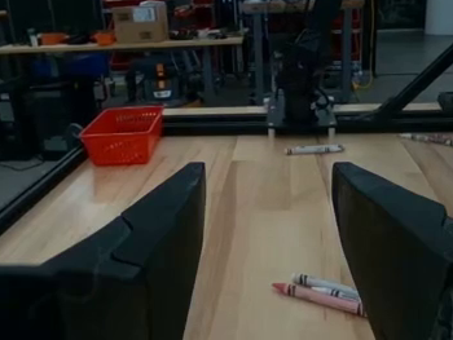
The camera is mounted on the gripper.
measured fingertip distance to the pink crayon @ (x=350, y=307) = 29.2 cm
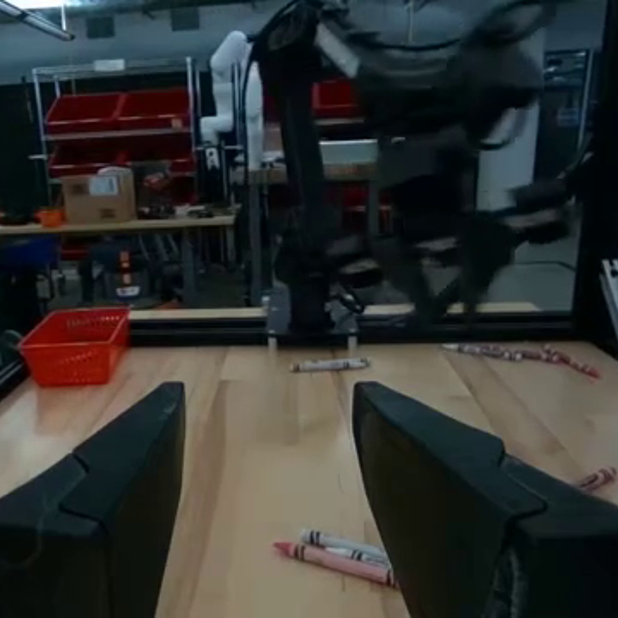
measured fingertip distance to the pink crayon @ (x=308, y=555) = 29.9 cm
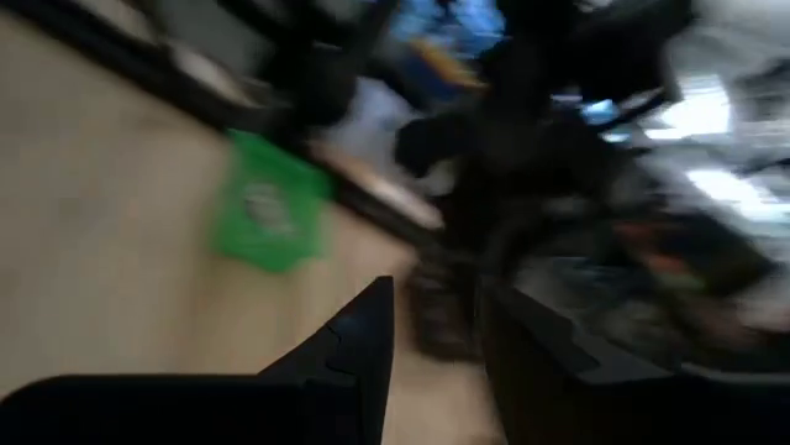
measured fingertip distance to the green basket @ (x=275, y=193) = 43.0 cm
